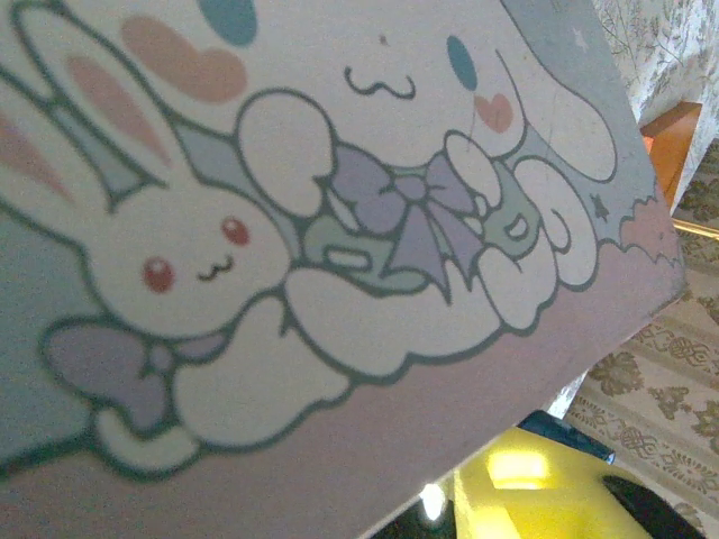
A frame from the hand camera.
Q: Depth of point (433, 311) from the viewer?
[A] 0.031 meters [B] 0.061 meters
A: [B]
Q: From the camera, how far is point (503, 154)?
[A] 0.036 meters [B] 0.305 meters [C] 0.149 meters [D] 0.073 meters
A: [D]
Q: Which is further into the scene, point (180, 200) or point (666, 491)?
[A] point (180, 200) [B] point (666, 491)
A: [B]
Q: Estimate the camera's range to point (566, 127).
[A] 0.084 meters [B] 0.181 meters
A: [A]
Q: depth of point (489, 295)
[A] 0.031 meters [B] 0.067 meters
A: [B]
